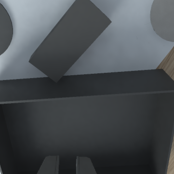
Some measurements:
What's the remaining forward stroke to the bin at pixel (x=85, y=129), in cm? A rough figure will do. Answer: 26 centimeters
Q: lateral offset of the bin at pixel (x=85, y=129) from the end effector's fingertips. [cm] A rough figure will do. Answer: 3 centimeters to the right
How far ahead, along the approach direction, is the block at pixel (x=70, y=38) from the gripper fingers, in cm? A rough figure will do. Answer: 23 centimeters
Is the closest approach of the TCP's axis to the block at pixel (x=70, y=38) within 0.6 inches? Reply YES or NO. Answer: NO
